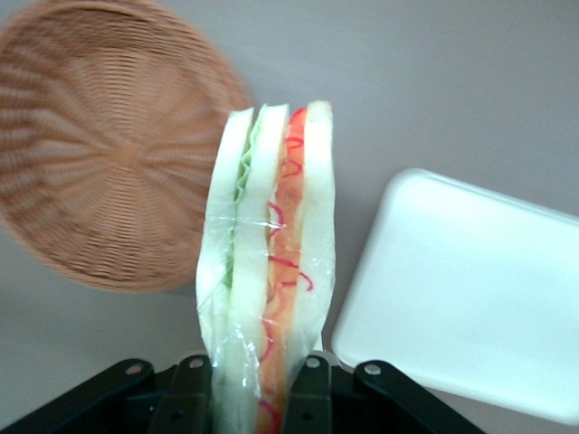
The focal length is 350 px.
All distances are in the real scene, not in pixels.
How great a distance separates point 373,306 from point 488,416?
24.3 cm

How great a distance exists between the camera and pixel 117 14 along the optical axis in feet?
1.047

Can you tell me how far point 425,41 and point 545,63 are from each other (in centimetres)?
13.2

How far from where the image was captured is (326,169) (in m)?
0.127

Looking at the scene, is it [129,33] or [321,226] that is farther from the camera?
[129,33]

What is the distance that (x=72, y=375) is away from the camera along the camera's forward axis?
0.475 metres

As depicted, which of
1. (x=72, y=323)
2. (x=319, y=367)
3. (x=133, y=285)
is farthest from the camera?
(x=72, y=323)

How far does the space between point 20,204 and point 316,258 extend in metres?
0.399

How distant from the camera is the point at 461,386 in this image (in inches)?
18.71

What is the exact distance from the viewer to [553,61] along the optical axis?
0.371 metres

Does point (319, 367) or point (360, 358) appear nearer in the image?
point (319, 367)

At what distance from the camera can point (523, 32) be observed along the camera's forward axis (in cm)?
36.4

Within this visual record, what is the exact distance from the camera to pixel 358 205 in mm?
412

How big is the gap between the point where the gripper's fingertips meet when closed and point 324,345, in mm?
322

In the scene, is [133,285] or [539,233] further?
[539,233]

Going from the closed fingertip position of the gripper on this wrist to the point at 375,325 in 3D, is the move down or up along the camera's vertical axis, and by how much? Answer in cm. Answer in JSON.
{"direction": "down", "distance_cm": 8.1}

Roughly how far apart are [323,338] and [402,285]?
4.84 inches

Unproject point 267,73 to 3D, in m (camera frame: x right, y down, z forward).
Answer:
(-0.026, -0.158, 0.374)

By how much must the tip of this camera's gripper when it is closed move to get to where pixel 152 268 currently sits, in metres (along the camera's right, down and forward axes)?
(-0.145, 0.001, 0.230)

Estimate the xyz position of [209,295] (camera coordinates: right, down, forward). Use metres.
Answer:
(-0.027, 0.024, 0.115)

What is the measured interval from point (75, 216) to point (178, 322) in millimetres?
178

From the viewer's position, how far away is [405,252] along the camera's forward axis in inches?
16.78

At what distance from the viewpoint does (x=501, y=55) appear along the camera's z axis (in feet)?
1.213

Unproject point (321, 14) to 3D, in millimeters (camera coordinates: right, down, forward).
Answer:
(31, -213, 359)

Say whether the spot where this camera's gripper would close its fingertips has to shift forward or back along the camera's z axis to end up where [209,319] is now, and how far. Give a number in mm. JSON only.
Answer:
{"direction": "back", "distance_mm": 51}

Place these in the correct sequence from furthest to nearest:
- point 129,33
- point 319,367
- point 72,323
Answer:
point 72,323 → point 129,33 → point 319,367
